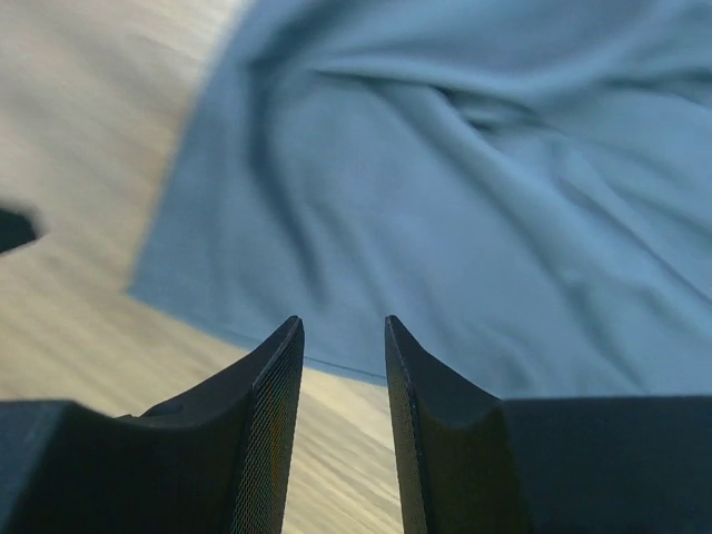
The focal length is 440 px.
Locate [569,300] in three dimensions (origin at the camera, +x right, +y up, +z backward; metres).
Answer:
(0.104, -0.016, -0.215)

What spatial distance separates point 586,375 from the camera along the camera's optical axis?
0.219 metres

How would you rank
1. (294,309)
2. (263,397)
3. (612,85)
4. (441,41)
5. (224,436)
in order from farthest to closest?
(294,309) → (441,41) → (612,85) → (263,397) → (224,436)

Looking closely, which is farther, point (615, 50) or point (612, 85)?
point (612, 85)

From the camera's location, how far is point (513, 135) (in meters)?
0.208

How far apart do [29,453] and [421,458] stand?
0.169 ft

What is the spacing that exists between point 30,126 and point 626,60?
0.297 meters

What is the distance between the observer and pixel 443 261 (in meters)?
0.221

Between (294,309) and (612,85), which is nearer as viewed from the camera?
(612,85)

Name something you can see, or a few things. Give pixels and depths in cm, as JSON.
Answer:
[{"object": "dark grey t-shirt", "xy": [468, 221], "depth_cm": 21.6}, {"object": "pale wooden counter", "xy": [90, 167], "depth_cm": 24.1}]

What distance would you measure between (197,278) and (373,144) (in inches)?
4.73

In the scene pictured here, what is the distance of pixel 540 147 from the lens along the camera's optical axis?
8.14 inches

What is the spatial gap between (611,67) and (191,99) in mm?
194

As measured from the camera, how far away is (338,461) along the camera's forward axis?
247 mm

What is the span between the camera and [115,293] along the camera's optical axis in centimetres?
25.1

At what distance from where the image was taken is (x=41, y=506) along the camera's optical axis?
34mm

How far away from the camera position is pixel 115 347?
10.09 inches

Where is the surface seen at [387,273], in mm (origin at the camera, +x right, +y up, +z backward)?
(15, -2, -226)
